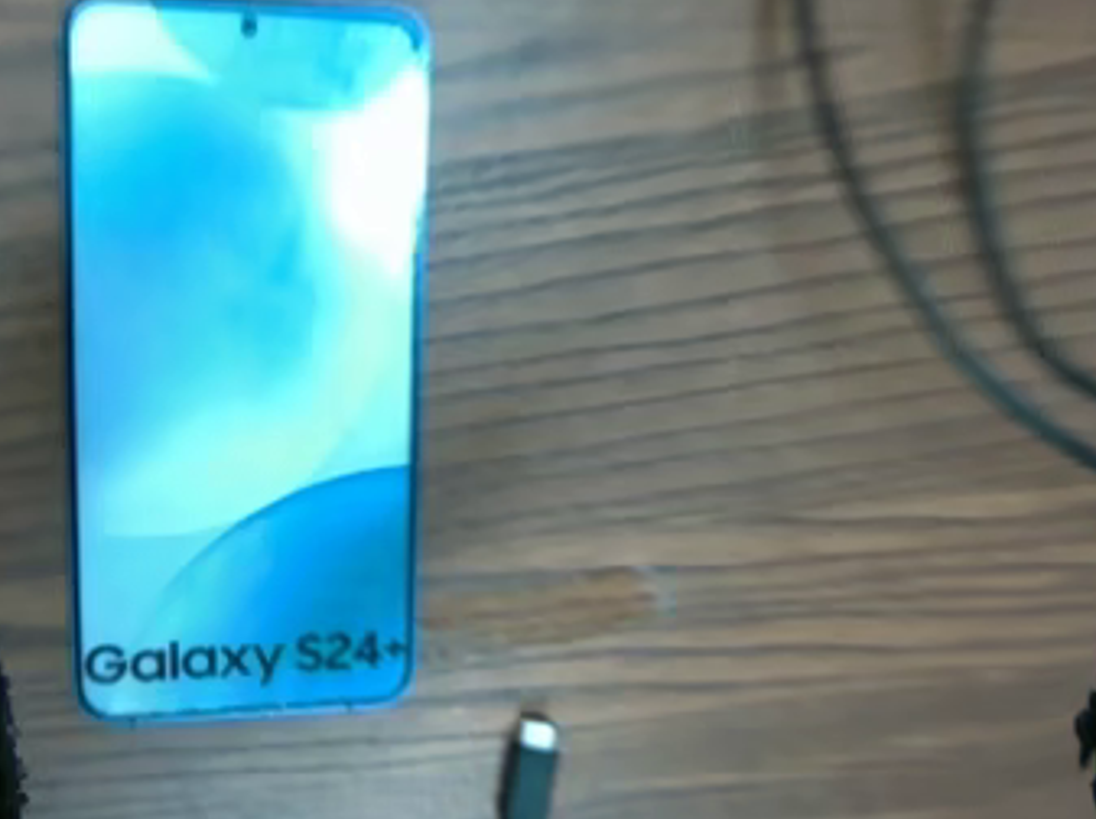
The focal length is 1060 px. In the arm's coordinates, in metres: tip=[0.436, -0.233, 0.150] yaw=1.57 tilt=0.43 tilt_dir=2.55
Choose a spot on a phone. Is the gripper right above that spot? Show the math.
Phone: at (252, 352)
Spot straight below the gripper: (355, 407)
Error right in the picture ≈ -0.022 m
Error up in the picture ≈ 0.013 m
Picture right, in the arm's axes = (cos(yaw), sin(yaw)) = (cos(1.57), sin(1.57)) = (0.001, 1.000)
Picture up, in the arm's axes = (-sin(yaw), cos(yaw)) = (-1.000, 0.001)
Move = error right × picture right + error up × picture up = -0.022 × (0.001, 1.000) + 0.013 × (-1.000, 0.001) = (-0.013, -0.022) m
Goal = tip + move = (0.436, -0.233) + (-0.013, -0.022) = (0.423, -0.255) m
Distance to move = √((-0.013)² + (-0.022)²) = 0.026 m
Lined up (within 0.02 m)? 0.026 ≥ 0.02, so no
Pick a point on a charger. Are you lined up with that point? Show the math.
Charger: at (987, 219)
Spot straight below the gripper: (355, 407)
Error right in the picture ≈ 0.165 m
Error up in the picture ≈ 0.043 m
Picture right, in the arm's axes = (cos(yaw), sin(yaw)) = (cos(1.57), sin(1.57)) = (0.001, 1.000)
Picture up, in the arm's axes = (-sin(yaw), cos(yaw)) = (-1.000, 0.001)
Move = error right × picture right + error up × picture up = 0.165 × (0.001, 1.000) + 0.043 × (-1.000, 0.001) = (-0.043, 0.165) m
Goal = tip + move = (0.436, -0.233) + (-0.043, 0.165) = (0.393, -0.068) m
Distance to move = √((-0.043)² + 0.165²) = 0.171 m
Lined up (within 0.02 m)? 0.171 ≥ 0.02, so no
